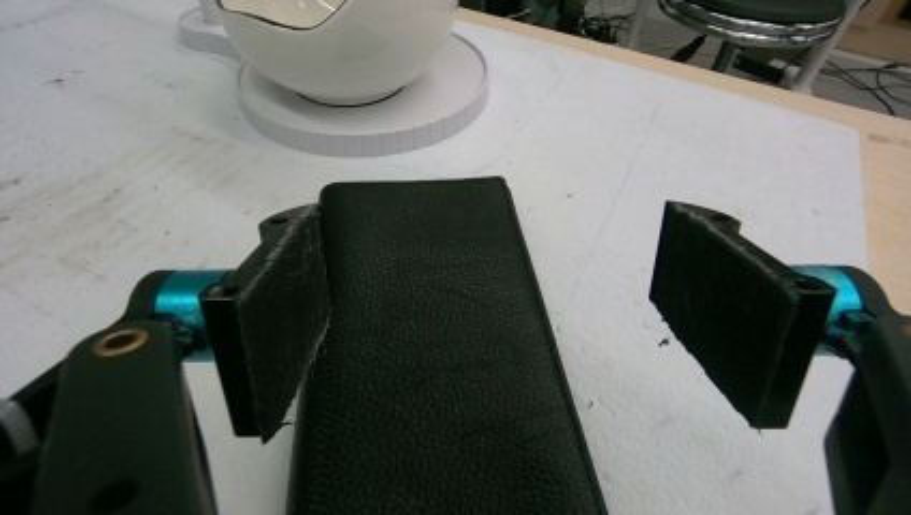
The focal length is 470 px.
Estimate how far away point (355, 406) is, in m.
0.152
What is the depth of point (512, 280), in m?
0.190
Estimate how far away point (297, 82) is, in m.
0.254
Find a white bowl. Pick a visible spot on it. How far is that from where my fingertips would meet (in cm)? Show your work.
Where the fingertips would meet: at (491, 284), depth: about 11.2 cm
White bowl: at (342, 50), depth: about 23.0 cm
Ahead = object depth - fingertip depth = 23.0 - 11.2 = 11.8 cm
Right of the fingertips: about -6.4 cm
Down from the fingertips: about -10.9 cm
Straight-line distance = sqrt(ahead^2 + right^2 + down^2) = sqrt(11.8^2 + (-6.4)^2 + (-10.9)^2) = 17.3 cm
